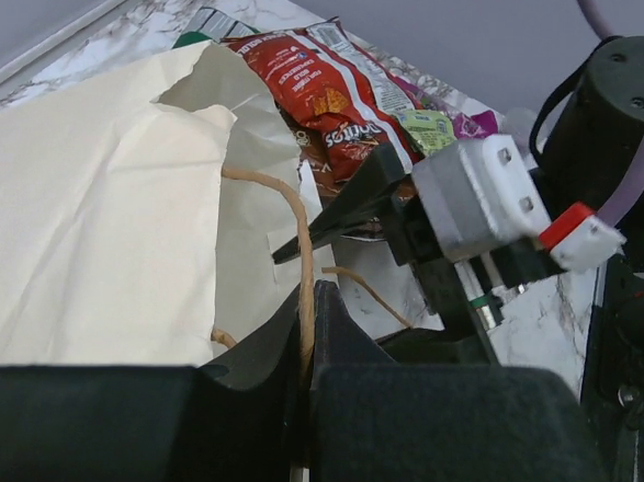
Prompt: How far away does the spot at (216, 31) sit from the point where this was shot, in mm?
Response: Roughly 521 mm.

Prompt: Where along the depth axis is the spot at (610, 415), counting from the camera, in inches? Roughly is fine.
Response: Maybe 17 in.

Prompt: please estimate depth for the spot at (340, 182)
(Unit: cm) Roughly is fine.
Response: It's roughly 41 cm from the lens.

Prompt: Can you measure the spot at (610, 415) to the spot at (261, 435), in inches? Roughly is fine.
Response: My estimate is 21 in.

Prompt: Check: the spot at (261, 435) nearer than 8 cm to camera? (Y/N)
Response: Y.

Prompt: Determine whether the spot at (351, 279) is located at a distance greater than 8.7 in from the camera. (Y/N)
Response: Y.

